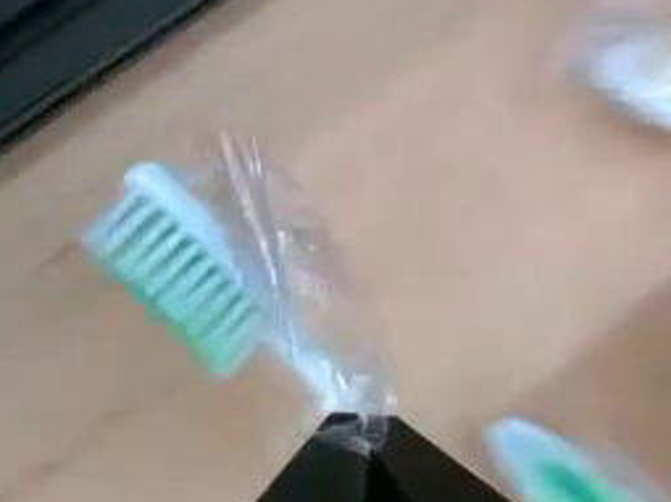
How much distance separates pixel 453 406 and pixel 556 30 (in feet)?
0.262

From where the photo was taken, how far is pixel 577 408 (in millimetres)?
179

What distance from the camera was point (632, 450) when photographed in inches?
7.19

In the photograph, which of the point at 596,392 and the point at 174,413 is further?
the point at 596,392

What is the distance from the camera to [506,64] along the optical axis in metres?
0.178

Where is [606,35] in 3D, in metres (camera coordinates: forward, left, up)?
(0.184, -0.056, 0.045)

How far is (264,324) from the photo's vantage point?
0.529 ft

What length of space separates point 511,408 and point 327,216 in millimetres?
55

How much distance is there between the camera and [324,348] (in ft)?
0.541

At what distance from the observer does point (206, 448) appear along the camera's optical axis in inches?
6.26

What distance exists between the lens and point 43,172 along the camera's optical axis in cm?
15.3

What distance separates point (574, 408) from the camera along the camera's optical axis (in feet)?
0.588

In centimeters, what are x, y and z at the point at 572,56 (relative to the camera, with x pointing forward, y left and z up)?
(18.2, -4.8, 4.0)

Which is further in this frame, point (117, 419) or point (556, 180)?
point (556, 180)

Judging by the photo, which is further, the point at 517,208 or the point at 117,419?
the point at 517,208

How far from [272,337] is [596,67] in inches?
3.47

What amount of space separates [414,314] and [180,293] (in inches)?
1.84

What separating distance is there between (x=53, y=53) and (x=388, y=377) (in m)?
0.086

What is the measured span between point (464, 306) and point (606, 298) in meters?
0.032

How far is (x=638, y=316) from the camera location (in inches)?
7.24

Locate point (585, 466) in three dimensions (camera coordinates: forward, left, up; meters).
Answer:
(0.180, -0.052, -0.045)
